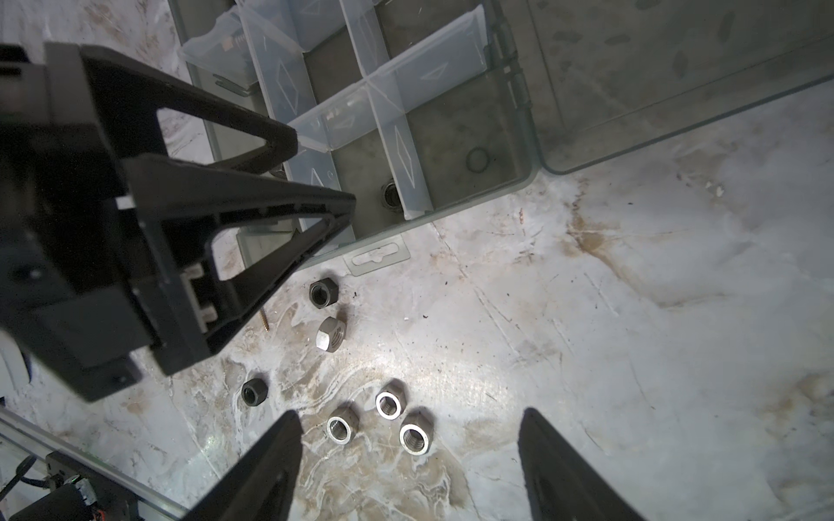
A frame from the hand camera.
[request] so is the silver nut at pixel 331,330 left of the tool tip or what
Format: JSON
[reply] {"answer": true}
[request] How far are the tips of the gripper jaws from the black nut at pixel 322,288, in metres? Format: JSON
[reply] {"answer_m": 0.166}
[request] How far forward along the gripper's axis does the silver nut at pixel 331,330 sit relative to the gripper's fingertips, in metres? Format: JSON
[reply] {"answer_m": 0.116}
